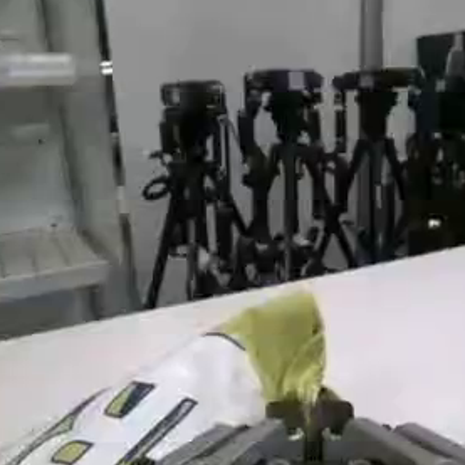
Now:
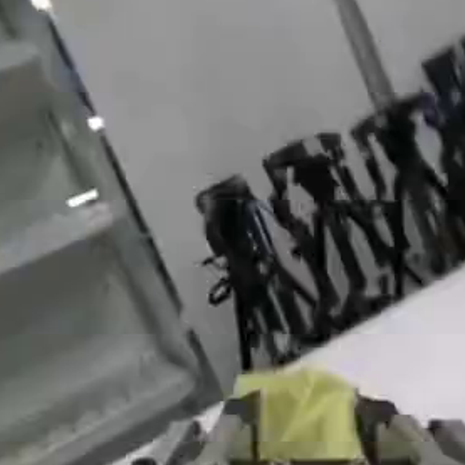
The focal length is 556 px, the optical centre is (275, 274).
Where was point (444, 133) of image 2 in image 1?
[419, 116]
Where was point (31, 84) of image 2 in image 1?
out of view
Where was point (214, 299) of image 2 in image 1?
[148, 193]
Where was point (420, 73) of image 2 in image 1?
[413, 47]
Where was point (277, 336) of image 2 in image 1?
[201, 253]
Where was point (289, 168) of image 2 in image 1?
[266, 93]
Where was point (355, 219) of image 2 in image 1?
[309, 165]
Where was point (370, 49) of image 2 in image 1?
[377, 3]
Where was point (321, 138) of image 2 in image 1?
[306, 75]
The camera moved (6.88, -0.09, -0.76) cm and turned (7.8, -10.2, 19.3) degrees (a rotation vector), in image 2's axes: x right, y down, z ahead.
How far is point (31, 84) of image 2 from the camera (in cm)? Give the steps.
In image 1: out of view, so can't triangulate
Depth by eye ≈ 116.8 cm
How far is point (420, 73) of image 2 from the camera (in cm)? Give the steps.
In image 1: (413, 47)
Lens distortion: small
With the camera's turn undone = (413, 47) rotated by (-7.8, 10.2, -19.3) degrees = (440, 73)
Parallax in x = 440 - 420 = 20 px
Pixels from centre = 440 - 275 = 165 px
Depth = (focal length * move right - pixels from centre * move ahead) / parallax = (556 * 6.88 - 165 * (-0.76)) / 20 = (3825.28 - (-125.4)) / 20 = 3950.68 / 20 = 197.5 cm
